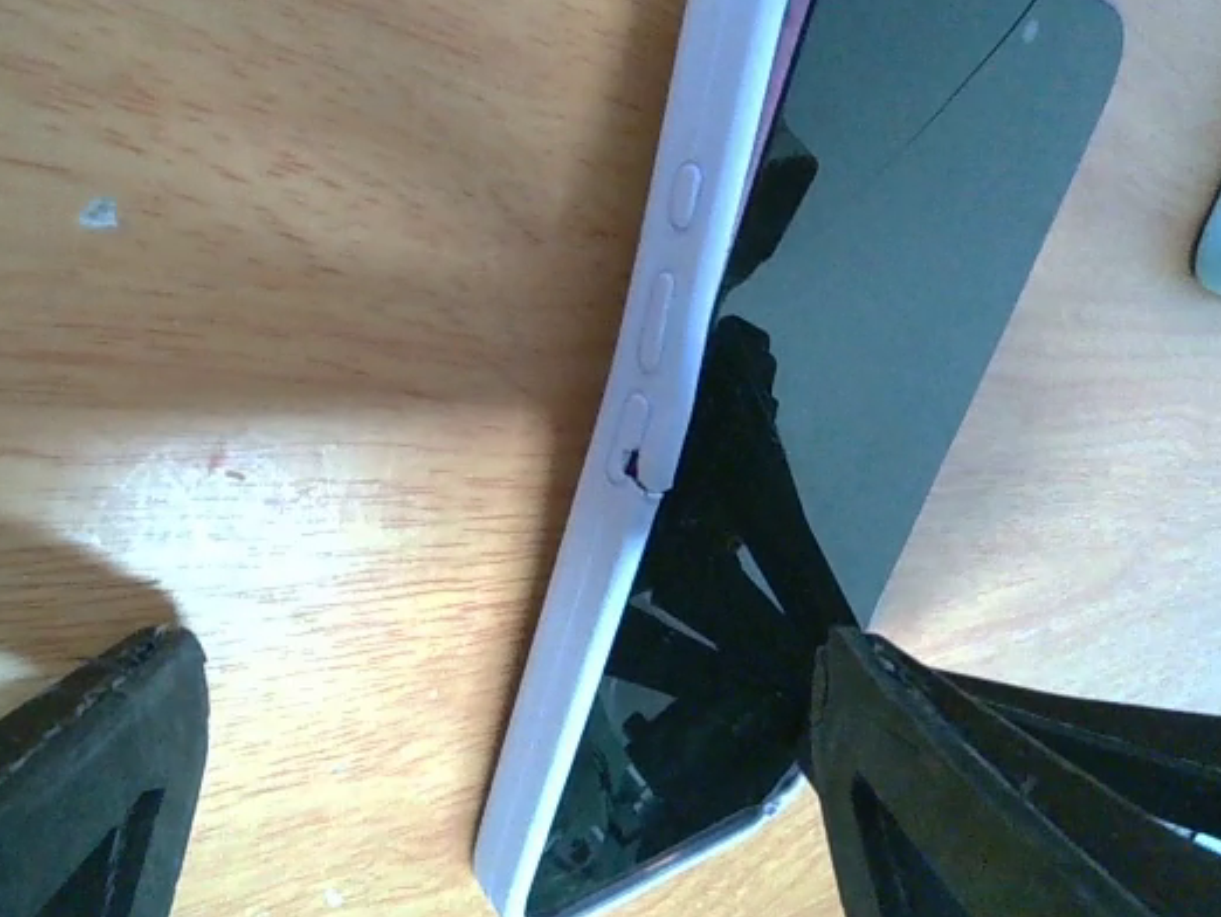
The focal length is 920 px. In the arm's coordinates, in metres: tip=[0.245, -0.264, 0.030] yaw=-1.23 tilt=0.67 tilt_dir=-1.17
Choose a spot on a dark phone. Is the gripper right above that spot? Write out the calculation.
Dark phone: at (948, 83)
Where the gripper would land: (400, 579)
Error right in the picture ≈ 0.067 m
Error up in the picture ≈ 0.056 m
Picture right, in the arm's axes = (cos(yaw), sin(yaw)) = (cos(-1.23), sin(-1.23)) = (0.334, -0.942)
Picture up, in the arm's axes = (-sin(yaw), cos(yaw)) = (0.942, 0.334)
Move = error right × picture right + error up × picture up = 0.067 × (0.334, -0.942) + 0.056 × (0.942, 0.334) = (0.075, -0.044) m
New position = tip + move = (0.245, -0.264) + (0.075, -0.044) = (0.320, -0.308) m
Length of the move = √(0.075² + (-0.044)²) = 0.087 m
Lined up (within 0.02 m)? 0.087 ≥ 0.02, so no
